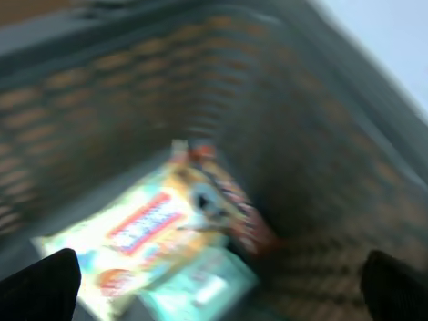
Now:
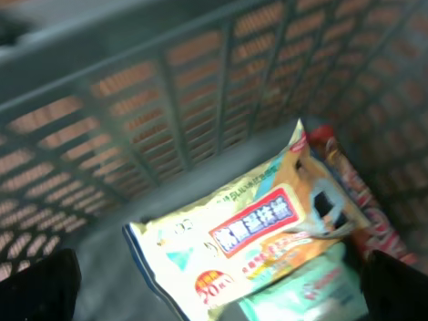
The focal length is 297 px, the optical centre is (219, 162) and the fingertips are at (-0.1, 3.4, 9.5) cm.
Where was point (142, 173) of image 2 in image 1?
[48, 194]
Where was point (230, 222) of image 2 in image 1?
[126, 225]
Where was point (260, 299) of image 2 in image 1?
[159, 287]
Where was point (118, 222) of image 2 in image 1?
[28, 238]
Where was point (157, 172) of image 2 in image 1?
[61, 191]
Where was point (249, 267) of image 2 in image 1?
[147, 262]
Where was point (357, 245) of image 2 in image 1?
[236, 234]
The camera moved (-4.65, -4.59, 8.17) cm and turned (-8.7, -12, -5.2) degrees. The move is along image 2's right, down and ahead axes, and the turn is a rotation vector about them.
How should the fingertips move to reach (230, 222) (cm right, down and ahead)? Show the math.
Same point in image 1: (126, 225)
Lens distortion: small
Without the rotation = (126, 225) rotated by (8.7, 12, 5.2) degrees = (189, 172)
Shift in y = 172 - 222 = -50 px
Pixels from centre = 172 - 162 = 10 px
Depth = (focal length · move down - pixels from centre · move ahead) / shift = (297 · (-4.59) - 10 · 8.17) / (-50) = (-1363.23 - 81.7) / (-50) = -1444.93 / (-50) = 28.9 cm
Right of the camera ≈ 1.2 cm
Down from the camera ≈ 5.9 cm
Offset = (right, down, depth) - fingertips = (1.2, 5.9, 28.9) - (-0.1, 3.4, 9.5) = (1.3, 2.5, 19.4) cm
Between the fingers? no
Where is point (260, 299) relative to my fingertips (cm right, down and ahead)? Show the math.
Same point in image 1: (159, 287)
Lens distortion: small
Without the rotation = (159, 287) rotated by (8.7, 12, 5.2) degrees = (215, 232)
Shift in y = 232 - 299 = -67 px
Pixels from centre = 232 - 162 = 70 px
Depth = (focal length · move down - pixels from centre · move ahead) / shift = (297 · (-4.59) - 70 · 8.17) / (-67) = (-1363.23 - 571.9) / (-67) = -1935.13 / (-67) = 28.9 cm
Right of the camera ≈ 4.1 cm
Down from the camera ≈ 13.4 cm
Offset = (right, down, depth) - fingertips = (4.1, 13.4, 28.9) - (-0.1, 3.4, 9.5) = (4.2, 10.0, 19.4) cm
Between the fingers? no
